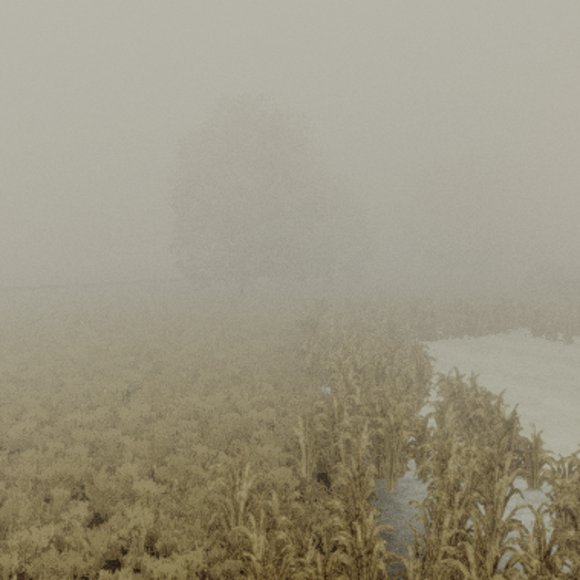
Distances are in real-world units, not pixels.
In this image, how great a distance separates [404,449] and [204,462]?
4.34 m

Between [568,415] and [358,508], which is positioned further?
[568,415]

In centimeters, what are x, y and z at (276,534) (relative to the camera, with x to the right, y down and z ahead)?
(-26, 333, 731)

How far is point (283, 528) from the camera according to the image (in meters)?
8.62

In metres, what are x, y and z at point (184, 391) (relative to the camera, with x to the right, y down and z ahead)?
(-3.44, 3.15, 15.74)

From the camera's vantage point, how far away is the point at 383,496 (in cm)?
1115

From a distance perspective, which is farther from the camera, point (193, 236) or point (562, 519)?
point (193, 236)

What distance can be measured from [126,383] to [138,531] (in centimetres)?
823

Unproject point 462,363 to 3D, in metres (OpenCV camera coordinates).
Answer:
(8.24, 3.41, 26.32)

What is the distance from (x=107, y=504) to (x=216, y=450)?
2.81 m

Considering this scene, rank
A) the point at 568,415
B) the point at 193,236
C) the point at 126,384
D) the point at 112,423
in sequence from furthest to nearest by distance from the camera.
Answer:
the point at 193,236, the point at 568,415, the point at 126,384, the point at 112,423

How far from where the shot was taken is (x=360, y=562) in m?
6.91

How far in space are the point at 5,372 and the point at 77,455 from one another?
7.03 metres

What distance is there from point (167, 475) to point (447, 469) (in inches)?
218

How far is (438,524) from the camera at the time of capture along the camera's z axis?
8.21m

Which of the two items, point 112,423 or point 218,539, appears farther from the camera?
point 112,423

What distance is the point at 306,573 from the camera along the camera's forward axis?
5932mm

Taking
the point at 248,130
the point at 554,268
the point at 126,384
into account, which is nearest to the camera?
the point at 126,384
